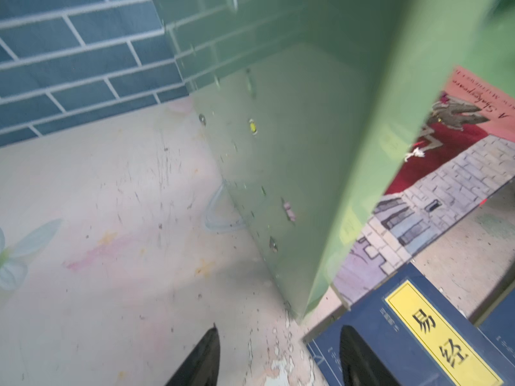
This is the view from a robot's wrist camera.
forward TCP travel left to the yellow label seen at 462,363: 0.04 meters.
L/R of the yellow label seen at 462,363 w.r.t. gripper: Right.
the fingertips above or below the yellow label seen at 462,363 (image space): Above.
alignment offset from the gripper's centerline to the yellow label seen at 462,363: Right: 0.15 meters, down: 0.10 meters.
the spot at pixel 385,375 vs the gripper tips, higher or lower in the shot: Lower.
